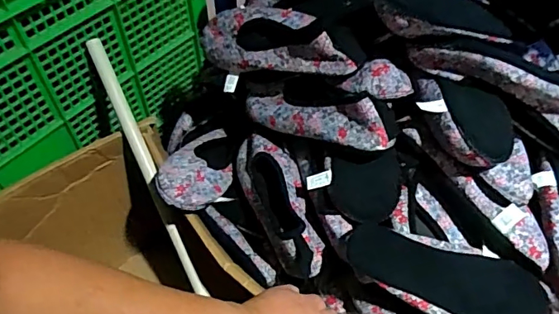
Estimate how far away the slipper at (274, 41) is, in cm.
66.8
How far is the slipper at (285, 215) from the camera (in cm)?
68.3
